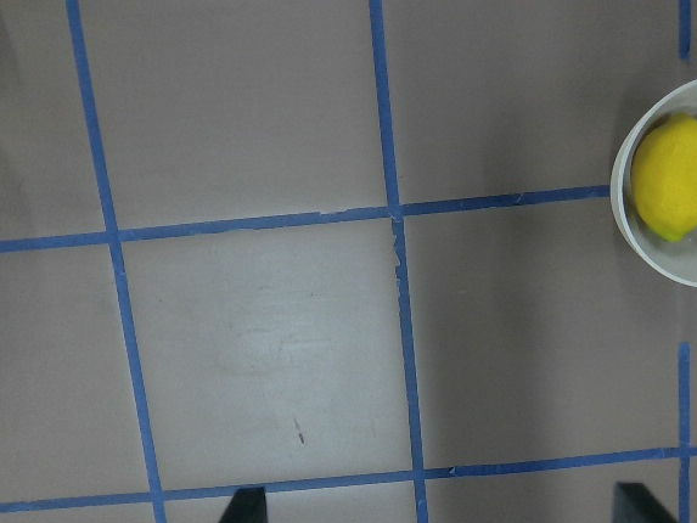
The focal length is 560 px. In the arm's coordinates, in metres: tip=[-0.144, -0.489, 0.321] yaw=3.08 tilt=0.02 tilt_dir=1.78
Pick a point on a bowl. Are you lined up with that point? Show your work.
Bowl: at (681, 274)
Going straight down, the gripper lands at: (408, 311)
Error right in the picture ~ 0.204 m
Error up in the picture ~ 0.035 m
Picture right, in the arm's axes = (cos(yaw), sin(yaw)) = (cos(3.08), sin(3.08)) = (-0.998, 0.062)
Picture up, in the arm's axes = (-sin(yaw), cos(yaw)) = (-0.062, -0.998)
Move = error right * picture right + error up * picture up = 0.204 * (-0.998, 0.062) + 0.035 * (-0.062, -0.998) = (-0.206, -0.022) m
New position = tip + move = (-0.144, -0.489) + (-0.206, -0.022) = (-0.350, -0.511) m
Distance to move = sqrt((-0.206)**2 + (-0.022)**2) = 0.207 m
Lined up (within 0.02 m)? 0.207 >= 0.02, so no
